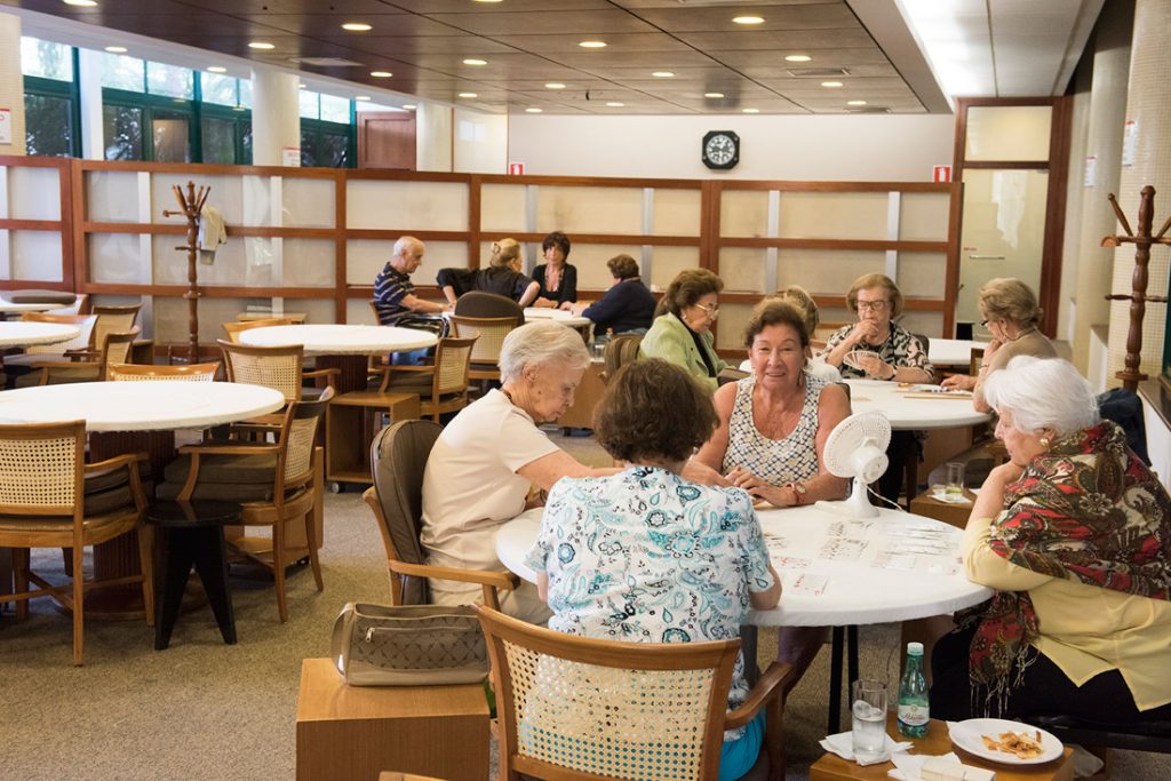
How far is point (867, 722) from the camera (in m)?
2.500
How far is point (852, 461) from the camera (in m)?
3.514
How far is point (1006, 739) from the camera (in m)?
2.541
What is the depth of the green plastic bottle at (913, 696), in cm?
257.8
